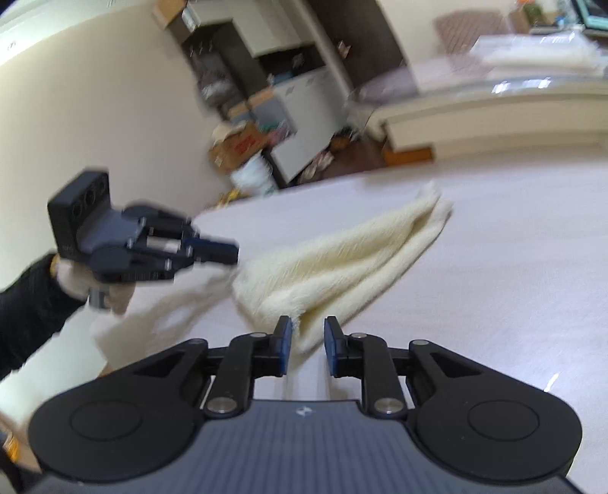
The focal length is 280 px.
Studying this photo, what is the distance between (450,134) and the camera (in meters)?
0.282

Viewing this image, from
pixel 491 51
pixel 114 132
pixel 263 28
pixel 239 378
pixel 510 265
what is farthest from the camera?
pixel 263 28

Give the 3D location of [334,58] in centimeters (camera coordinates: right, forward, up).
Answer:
(35.0, 276.3, 237.3)

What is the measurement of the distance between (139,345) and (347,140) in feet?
9.412

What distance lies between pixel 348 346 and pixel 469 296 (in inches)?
4.15

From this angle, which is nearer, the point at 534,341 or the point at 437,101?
the point at 534,341

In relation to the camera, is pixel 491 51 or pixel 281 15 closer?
pixel 491 51

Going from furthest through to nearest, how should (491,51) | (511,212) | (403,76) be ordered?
(403,76) > (491,51) > (511,212)

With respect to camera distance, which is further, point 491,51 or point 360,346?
point 491,51

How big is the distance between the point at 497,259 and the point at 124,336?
45.3 centimetres

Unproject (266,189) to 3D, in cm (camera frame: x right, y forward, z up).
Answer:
(-31.0, 218.9, 53.8)

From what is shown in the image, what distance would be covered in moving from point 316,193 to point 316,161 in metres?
2.260

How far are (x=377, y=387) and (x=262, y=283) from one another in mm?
141

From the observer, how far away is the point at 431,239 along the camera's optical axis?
212mm

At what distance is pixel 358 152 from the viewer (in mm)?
2519

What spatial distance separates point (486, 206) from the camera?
213 millimetres

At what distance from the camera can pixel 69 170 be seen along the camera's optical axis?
4.168 ft

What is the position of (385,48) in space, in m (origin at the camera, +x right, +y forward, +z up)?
(0.914, 2.478, 2.378)

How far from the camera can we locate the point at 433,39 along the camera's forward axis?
1.141 metres

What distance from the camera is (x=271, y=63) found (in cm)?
233.3

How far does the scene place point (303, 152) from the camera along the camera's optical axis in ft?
8.098

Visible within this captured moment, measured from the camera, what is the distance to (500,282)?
5.95 inches

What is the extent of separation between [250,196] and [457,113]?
2013mm
